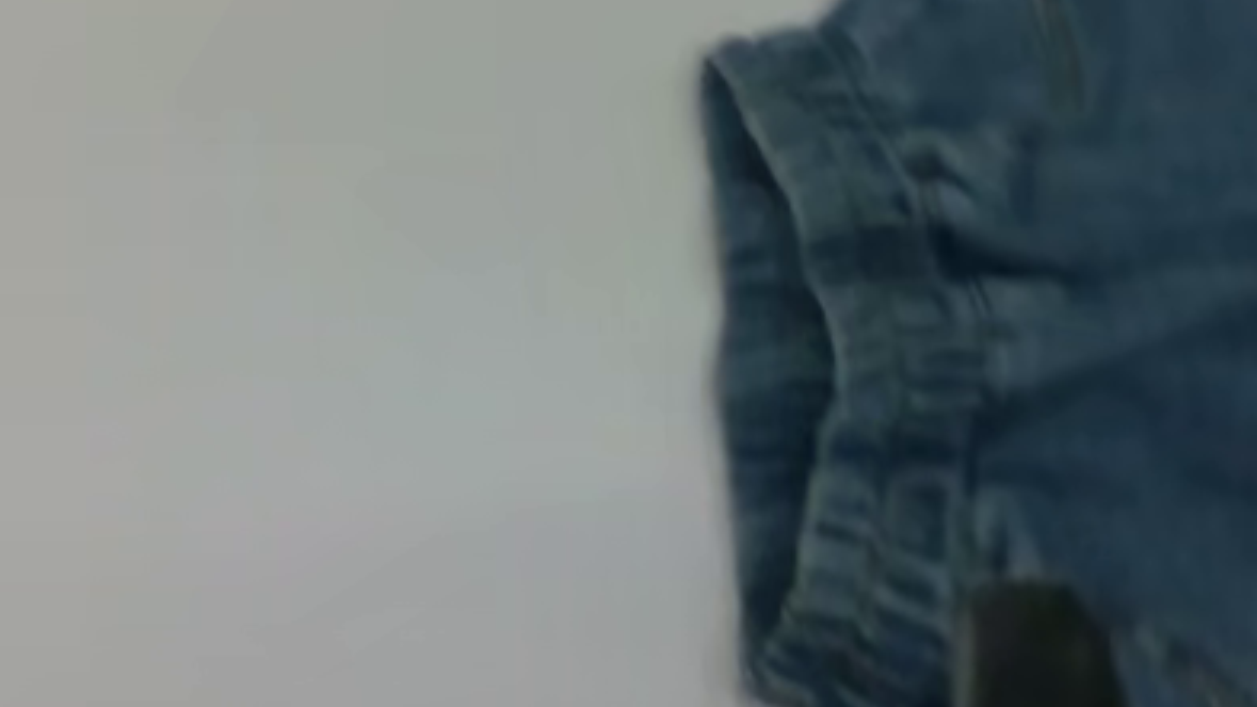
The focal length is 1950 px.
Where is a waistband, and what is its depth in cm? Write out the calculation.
Pixel: (842, 427)
Edge pixels: (724, 413), (980, 398)
Apparent size = √((980 − 724)² + (413 − 398)²) = 256 px
True size ≈ 6.5 cm
Distance from the camera = focal length × true size ÷ apparent size = 1950 × 6.5 ÷ 256 = 49.5 cm
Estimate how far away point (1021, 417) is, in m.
0.494
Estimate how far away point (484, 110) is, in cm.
57.0
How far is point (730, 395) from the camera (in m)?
0.507
